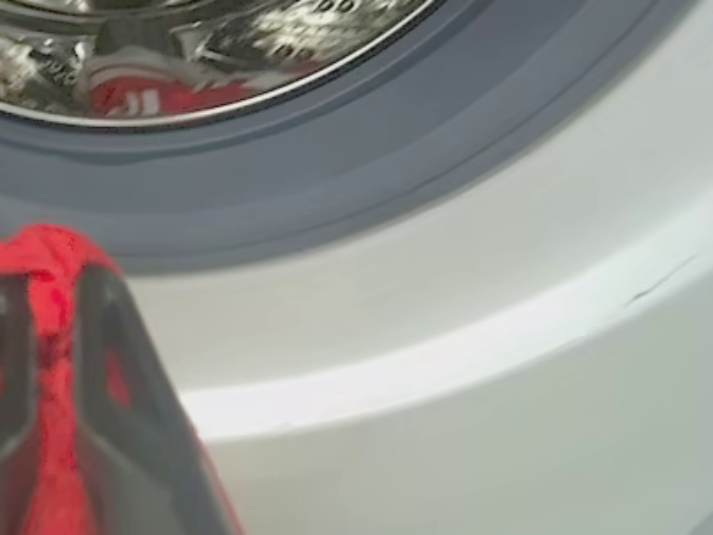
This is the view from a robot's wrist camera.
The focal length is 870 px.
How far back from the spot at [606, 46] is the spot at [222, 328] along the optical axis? 5.1cm
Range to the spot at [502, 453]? 40.5cm
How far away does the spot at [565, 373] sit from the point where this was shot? 37.2cm
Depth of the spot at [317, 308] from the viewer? 34.8cm
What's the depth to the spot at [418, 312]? 35.9cm
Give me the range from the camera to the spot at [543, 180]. 32.9cm
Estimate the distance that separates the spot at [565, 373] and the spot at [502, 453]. 5.3cm
